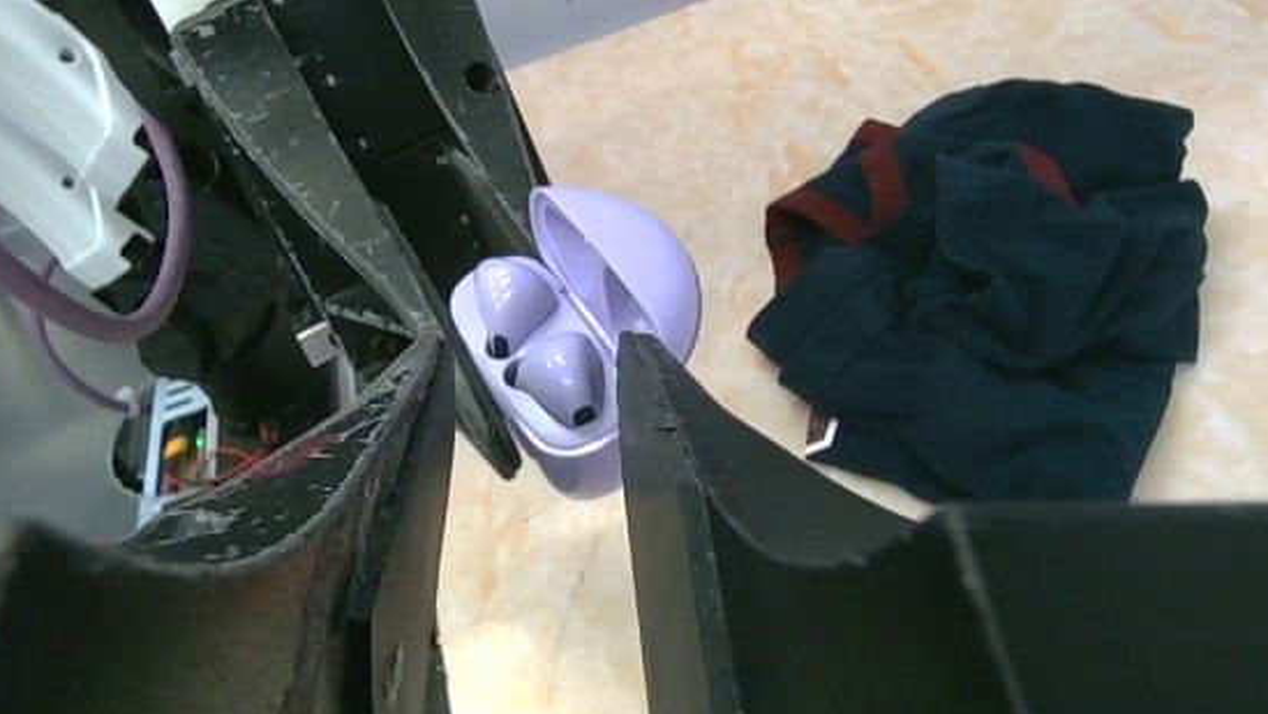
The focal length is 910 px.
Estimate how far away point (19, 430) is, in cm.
55.9
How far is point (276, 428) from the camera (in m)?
0.50
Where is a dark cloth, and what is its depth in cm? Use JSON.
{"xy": [985, 306], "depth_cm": 38.9}
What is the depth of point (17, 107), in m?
0.34
